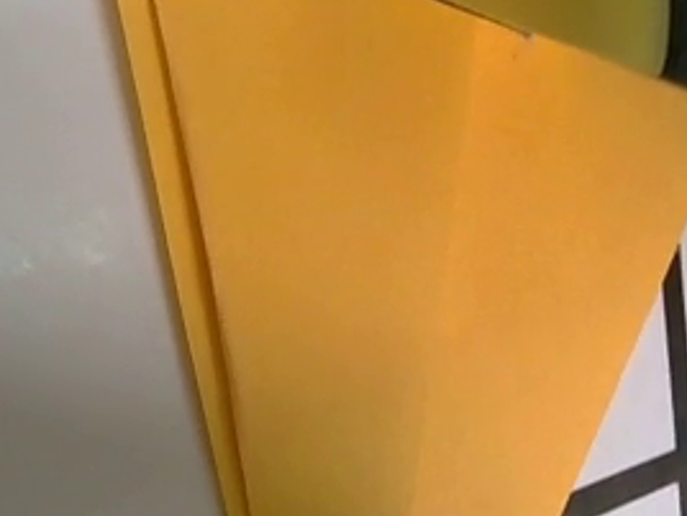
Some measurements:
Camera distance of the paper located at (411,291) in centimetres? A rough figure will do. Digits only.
9
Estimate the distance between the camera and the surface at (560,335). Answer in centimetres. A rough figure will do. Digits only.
11
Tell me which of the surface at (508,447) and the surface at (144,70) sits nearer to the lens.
surface at (144,70)
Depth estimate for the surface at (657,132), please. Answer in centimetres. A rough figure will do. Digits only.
11
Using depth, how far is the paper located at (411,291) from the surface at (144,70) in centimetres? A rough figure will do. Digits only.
3
